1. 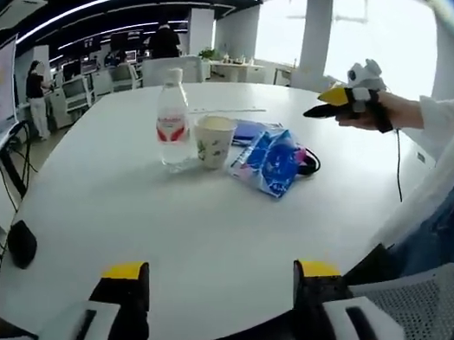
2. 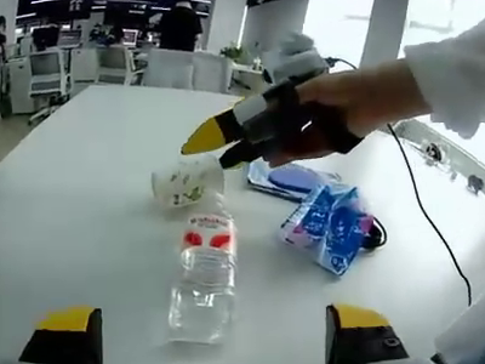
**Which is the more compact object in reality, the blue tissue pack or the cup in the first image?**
cup

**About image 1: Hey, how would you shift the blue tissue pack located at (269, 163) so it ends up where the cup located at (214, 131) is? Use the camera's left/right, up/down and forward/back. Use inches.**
left by 3.7, up by 1.9, back by 1.4

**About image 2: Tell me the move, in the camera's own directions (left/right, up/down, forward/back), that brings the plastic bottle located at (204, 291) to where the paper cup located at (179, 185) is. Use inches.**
left by 1.4, up by 3.5, forward by 5.0

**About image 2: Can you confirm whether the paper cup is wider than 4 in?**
No.

